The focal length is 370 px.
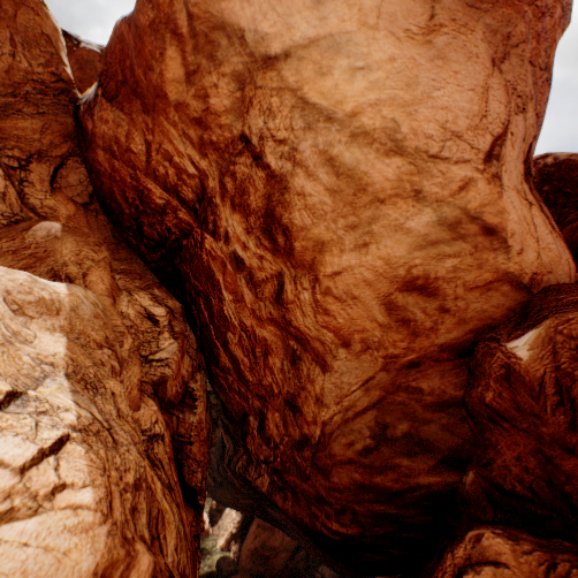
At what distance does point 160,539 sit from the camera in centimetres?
710

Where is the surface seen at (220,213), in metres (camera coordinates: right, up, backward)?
(-2.50, 2.68, -13.20)

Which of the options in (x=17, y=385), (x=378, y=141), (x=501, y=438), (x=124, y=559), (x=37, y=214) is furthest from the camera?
(x=37, y=214)

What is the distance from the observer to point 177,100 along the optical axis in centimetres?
1252

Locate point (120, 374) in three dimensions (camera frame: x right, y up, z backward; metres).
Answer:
(-4.85, -2.47, -10.09)

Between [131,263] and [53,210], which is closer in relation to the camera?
[53,210]

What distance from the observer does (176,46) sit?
38.7 ft

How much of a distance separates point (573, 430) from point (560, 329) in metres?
2.51

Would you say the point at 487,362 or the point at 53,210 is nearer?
the point at 487,362

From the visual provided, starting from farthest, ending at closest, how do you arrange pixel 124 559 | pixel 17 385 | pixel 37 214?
pixel 37 214 > pixel 17 385 > pixel 124 559

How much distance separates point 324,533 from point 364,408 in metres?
6.48

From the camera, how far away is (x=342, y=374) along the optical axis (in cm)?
1199

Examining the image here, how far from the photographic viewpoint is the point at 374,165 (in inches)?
410

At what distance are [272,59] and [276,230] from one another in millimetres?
4768

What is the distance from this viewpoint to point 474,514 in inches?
486

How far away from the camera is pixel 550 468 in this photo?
1037cm

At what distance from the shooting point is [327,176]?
1060cm

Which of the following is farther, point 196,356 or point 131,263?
point 131,263

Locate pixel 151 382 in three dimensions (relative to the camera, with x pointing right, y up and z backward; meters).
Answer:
(-4.93, -3.36, -12.63)

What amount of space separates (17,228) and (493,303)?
632 inches

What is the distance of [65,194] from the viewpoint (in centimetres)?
1626

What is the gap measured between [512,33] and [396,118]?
7.23 meters

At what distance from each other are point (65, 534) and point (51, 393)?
2.47 m
